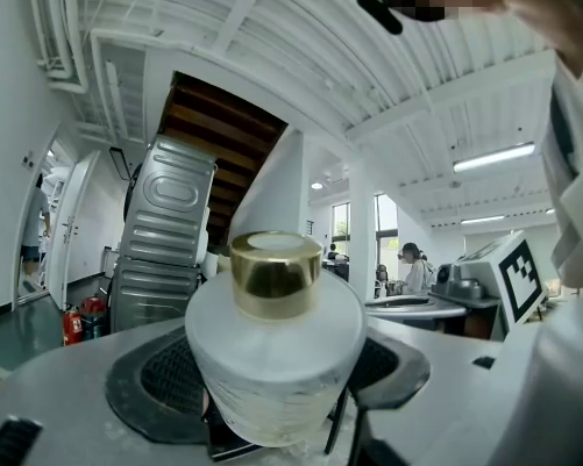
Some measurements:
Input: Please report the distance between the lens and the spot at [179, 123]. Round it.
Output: approximately 5 feet
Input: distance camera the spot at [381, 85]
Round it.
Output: approximately 4 feet
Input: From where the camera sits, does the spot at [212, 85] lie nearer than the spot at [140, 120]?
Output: yep
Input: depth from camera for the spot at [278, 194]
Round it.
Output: approximately 6 feet
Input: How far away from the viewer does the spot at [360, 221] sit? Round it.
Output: approximately 7 feet
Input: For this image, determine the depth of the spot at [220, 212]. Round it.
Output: approximately 8 feet
